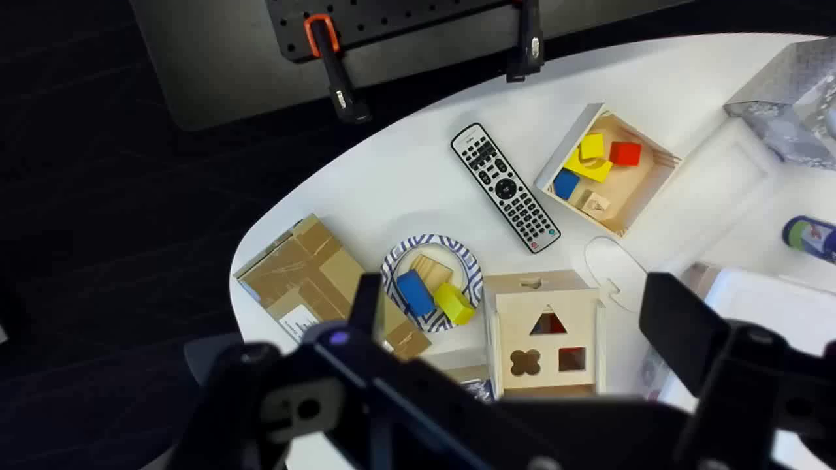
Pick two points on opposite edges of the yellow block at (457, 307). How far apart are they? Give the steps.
Actual size ≈ 6.7 cm
Endpoints: (439, 286), (468, 320)
Apparent size = √((468 - 439)² + (320 - 286)²) = 45 px
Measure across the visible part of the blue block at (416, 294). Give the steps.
Actual size ≈ 6.9 cm
Endpoints: (404, 274), (427, 313)
Apparent size = √((427 - 404)² + (313 - 274)²) = 45 px
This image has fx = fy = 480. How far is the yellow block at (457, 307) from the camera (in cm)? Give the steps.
Depth = focal length · actual size / apparent size = 480 · 6.7 / 45 = 71.5 cm
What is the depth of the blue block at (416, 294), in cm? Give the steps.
Depth = focal length · actual size / apparent size = 480 · 6.9 / 45 = 73.6 cm
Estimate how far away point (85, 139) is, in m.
1.484
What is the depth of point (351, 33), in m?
0.506
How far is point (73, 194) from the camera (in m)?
1.531
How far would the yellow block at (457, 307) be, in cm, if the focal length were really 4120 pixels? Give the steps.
Depth = focal length · actual size / apparent size = 4120 · 6.7 / 45 = 613.4 cm
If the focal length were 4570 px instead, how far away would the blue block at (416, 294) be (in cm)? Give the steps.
Depth = focal length · actual size / apparent size = 4570 · 6.9 / 45 = 700.7 cm
